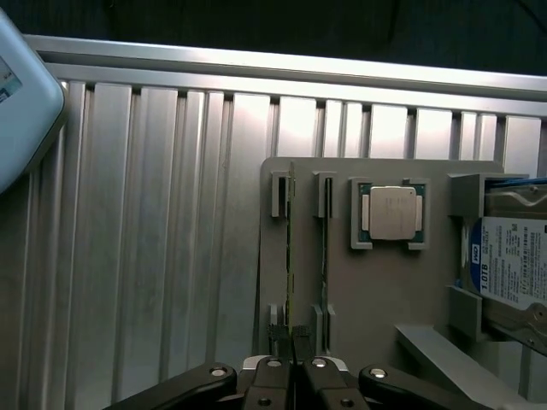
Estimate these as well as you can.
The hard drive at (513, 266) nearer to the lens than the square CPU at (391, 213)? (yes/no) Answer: yes
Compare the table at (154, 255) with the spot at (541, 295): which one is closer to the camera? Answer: The spot at (541, 295) is closer to the camera.
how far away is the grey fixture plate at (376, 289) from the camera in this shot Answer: Somewhere near 28.5 centimetres.
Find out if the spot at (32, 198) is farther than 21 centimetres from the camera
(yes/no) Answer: yes
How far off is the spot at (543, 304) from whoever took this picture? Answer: I'd estimate 19.8 centimetres.
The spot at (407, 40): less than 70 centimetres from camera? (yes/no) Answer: no
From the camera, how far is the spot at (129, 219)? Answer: The spot at (129, 219) sits about 28.8 centimetres away.
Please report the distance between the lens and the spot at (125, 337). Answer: That's 28.8 centimetres.
